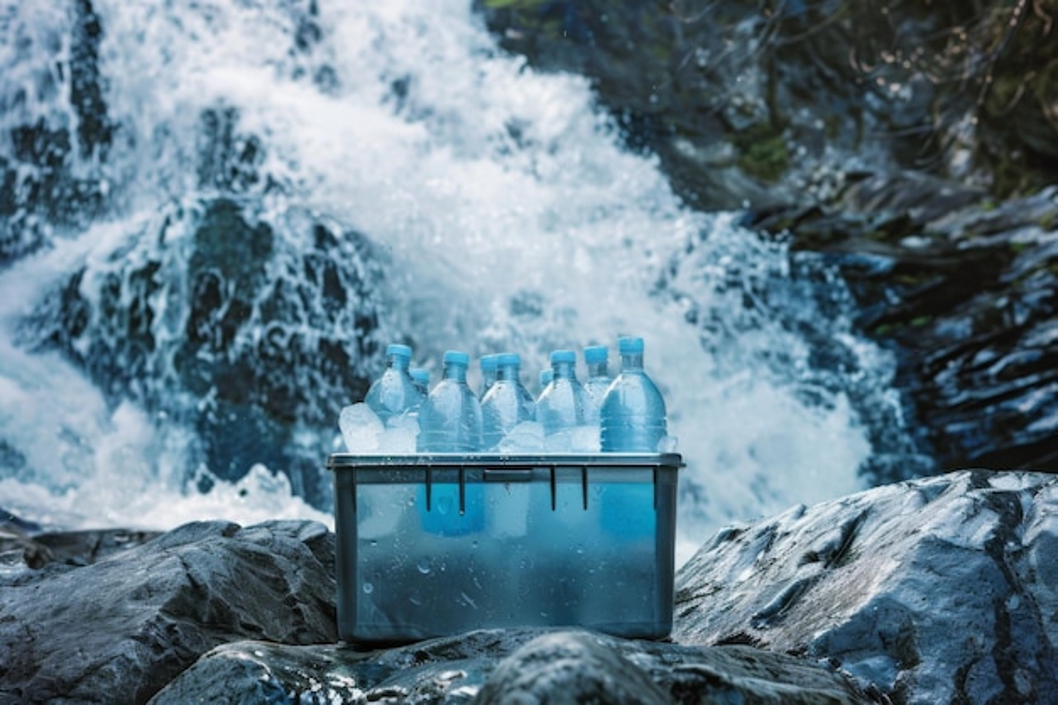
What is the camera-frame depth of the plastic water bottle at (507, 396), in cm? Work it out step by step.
Edges: (494, 355), (500, 450)
Actual span parallel to the image plane ≈ 23.7 cm
Apparent span = √((500 - 494)² + (450 - 355)²) = 95 px
Focal length ≈ 1310 px
Distance = focal length × actual span / apparent span = 1310 × 23.7 / 95 = 326.8 cm
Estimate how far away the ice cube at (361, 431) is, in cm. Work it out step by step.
Edges: (361, 402), (361, 453)
Actual span parallel to the image plane ≈ 12.7 cm
Apparent span = 453 - 402 = 51 px
Distance = focal length × actual span / apparent span = 1310 × 12.7 / 51 = 326.2 cm
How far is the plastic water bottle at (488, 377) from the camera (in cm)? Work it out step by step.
Edges: (481, 355), (481, 400)
Actual span parallel to the image plane ≈ 11.6 cm
Apparent span = 400 - 355 = 45 px
Distance = focal length × actual span / apparent span = 1310 × 11.6 / 45 = 337.7 cm
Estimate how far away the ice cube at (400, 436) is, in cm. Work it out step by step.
Edges: (402, 414), (402, 454)
Actual span parallel to the image plane ≈ 9.9 cm
Apparent span = 454 - 414 = 40 px
Distance = focal length × actual span / apparent span = 1310 × 9.9 / 40 = 324.2 cm
